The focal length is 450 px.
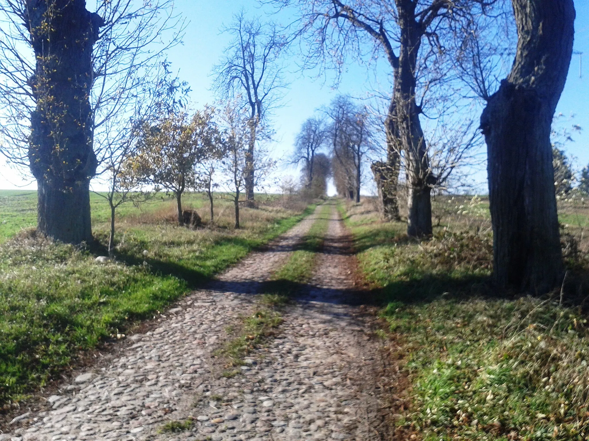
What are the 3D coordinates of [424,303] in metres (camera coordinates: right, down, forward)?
(2.31, 1.48, 7.99)

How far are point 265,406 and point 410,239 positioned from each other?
1054 centimetres

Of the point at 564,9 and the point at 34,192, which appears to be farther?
the point at 34,192

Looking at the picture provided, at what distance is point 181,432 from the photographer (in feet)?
13.8

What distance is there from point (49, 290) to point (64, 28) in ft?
24.0

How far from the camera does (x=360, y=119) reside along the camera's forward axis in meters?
15.6

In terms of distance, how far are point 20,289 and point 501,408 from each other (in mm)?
7441

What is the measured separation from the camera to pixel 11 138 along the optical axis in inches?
417

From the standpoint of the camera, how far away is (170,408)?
4656mm

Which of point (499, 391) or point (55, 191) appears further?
point (55, 191)

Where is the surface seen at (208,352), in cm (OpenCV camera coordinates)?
(-118, 182, 618)

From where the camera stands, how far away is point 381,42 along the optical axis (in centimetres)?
1623

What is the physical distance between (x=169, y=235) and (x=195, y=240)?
99cm

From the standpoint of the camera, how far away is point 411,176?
14617 mm

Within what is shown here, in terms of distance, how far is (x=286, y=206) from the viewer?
40156 mm

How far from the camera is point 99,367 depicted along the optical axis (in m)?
5.68

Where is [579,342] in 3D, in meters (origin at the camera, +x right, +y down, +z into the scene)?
(3.12, 1.34, 4.92)

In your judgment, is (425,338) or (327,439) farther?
(425,338)

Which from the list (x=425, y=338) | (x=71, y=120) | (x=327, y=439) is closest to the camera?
(x=327, y=439)

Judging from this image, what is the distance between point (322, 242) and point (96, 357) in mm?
13290

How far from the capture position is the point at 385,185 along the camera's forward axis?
1814 centimetres

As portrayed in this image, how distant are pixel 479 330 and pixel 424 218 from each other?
29.6 feet

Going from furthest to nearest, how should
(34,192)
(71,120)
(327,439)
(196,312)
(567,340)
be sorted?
(34,192) → (71,120) → (196,312) → (567,340) → (327,439)
